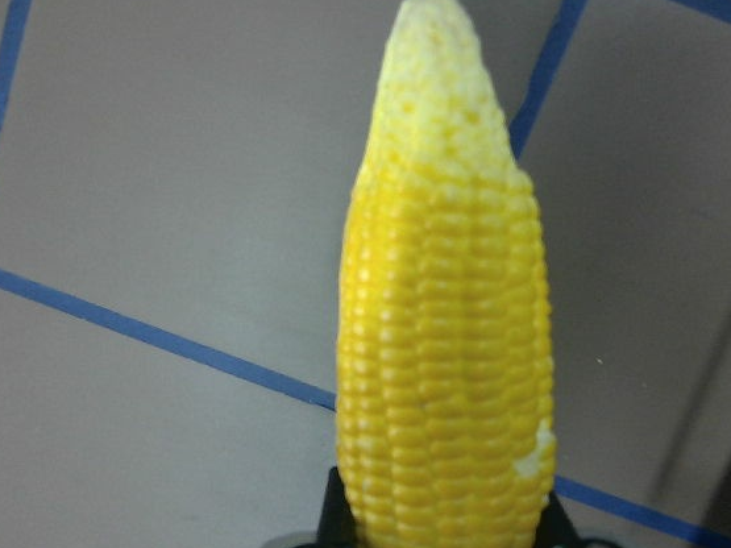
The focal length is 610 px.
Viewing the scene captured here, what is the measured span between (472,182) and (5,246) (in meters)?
0.276

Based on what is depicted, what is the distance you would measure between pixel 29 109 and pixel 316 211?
0.480 ft

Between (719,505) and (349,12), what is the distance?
0.305m

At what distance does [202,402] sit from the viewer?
0.320 m

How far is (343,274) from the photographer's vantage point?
13.9 centimetres

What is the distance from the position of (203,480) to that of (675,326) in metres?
0.254

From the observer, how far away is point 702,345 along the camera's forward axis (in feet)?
0.960

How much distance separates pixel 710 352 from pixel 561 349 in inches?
2.84

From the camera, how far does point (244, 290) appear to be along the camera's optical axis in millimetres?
308

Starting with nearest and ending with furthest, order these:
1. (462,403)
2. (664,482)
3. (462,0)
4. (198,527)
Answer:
(462,403) → (462,0) → (664,482) → (198,527)

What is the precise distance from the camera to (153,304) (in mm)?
313

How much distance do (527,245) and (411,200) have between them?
2.7 cm

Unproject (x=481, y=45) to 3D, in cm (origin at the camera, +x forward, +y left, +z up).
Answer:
(28.0, -5.3, 10.5)

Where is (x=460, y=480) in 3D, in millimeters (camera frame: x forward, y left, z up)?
(127, -20, -43)

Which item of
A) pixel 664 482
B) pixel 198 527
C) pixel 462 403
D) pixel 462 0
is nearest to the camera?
pixel 462 403

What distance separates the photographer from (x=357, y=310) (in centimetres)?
13.2

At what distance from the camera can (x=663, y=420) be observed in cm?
30.0

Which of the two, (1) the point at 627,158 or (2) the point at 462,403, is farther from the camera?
(1) the point at 627,158

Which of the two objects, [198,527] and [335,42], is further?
[198,527]

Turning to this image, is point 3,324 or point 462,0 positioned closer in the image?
point 462,0

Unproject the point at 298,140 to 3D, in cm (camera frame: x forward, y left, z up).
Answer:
(29.4, 3.2, 6.4)

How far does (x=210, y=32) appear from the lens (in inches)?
11.39

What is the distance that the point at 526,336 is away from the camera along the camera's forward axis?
0.429 ft
